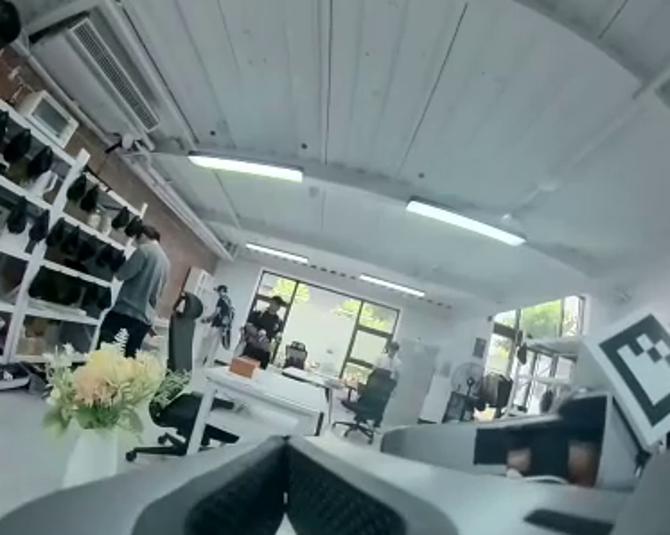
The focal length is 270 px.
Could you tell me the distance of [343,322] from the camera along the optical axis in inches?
194.53

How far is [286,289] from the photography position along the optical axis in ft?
16.353

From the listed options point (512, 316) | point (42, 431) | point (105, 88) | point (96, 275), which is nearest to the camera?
point (42, 431)

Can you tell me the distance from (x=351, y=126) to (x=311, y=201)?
1.444 meters

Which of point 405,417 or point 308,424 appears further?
point 405,417

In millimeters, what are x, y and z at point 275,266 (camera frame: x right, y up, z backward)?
(-1110, 28, -5040)

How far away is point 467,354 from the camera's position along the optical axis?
5231mm

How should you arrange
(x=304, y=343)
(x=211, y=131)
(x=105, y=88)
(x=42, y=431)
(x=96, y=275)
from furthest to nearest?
(x=304, y=343) → (x=211, y=131) → (x=96, y=275) → (x=105, y=88) → (x=42, y=431)

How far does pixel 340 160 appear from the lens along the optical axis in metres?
2.731

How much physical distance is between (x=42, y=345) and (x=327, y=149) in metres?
3.244

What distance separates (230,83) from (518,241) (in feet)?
9.522

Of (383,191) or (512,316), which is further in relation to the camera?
(512,316)

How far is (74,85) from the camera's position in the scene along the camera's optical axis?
153.8 cm

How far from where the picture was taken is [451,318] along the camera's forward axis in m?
5.460

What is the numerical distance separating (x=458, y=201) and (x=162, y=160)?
3.753 m

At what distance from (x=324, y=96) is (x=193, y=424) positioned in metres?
2.502

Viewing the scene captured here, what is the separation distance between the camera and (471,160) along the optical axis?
2.274 metres

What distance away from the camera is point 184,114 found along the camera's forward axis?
2.365m

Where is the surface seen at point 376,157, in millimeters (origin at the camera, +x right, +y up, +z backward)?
(411, 1052, -2575)

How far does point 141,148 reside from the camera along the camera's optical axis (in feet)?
8.131

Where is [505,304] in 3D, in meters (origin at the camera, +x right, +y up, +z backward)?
(2.982, -0.566, -4.481)

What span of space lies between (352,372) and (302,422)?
151.21 inches
